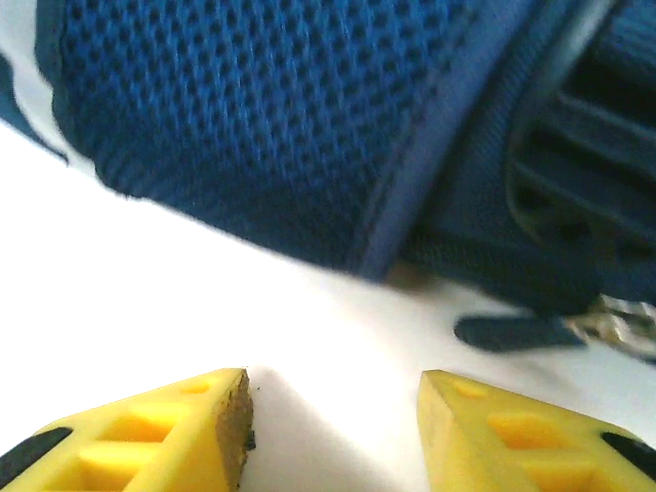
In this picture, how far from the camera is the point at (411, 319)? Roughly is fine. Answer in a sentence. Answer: The distance between the lens and the point at (411, 319) is 0.11 m.
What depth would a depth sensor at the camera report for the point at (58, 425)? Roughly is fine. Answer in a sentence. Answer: The distance from the camera to the point at (58, 425) is 0.07 m.
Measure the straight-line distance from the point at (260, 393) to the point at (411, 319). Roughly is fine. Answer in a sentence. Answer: The segment joining the point at (260, 393) and the point at (411, 319) has a length of 0.04 m.
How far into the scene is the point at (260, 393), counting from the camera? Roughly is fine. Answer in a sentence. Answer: The image puts the point at (260, 393) at a depth of 0.10 m.
